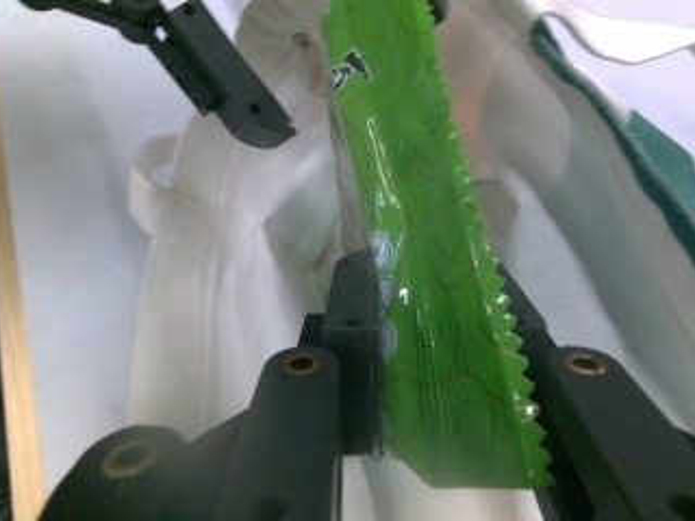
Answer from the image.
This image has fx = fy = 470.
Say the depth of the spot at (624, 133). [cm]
13.3 centimeters.
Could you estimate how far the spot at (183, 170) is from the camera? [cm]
23.1 centimeters.
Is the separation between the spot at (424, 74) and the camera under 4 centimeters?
No.
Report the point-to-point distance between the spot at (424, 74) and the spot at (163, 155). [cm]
18.5 centimeters.
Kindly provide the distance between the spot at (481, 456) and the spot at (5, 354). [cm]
26.7 centimeters.
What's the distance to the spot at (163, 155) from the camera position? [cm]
23.9 centimeters.
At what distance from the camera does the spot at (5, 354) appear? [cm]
25.2 centimeters.
